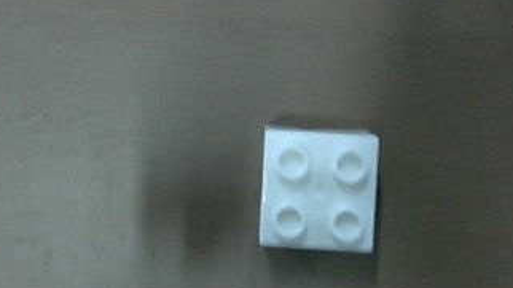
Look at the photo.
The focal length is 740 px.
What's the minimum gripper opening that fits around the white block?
31 mm

